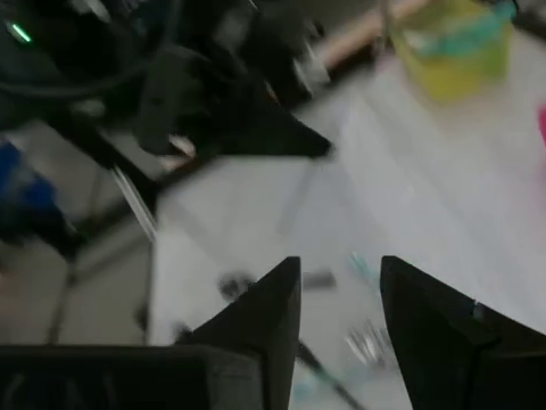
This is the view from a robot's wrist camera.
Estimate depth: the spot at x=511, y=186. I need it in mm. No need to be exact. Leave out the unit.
402
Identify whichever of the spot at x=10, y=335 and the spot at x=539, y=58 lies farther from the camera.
spot at x=10, y=335
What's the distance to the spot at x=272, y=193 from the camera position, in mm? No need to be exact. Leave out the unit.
624
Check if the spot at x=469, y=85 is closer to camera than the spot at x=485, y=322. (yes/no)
no
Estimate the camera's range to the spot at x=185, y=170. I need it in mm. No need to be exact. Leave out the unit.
811
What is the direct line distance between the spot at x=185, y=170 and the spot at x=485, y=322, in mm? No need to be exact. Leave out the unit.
787
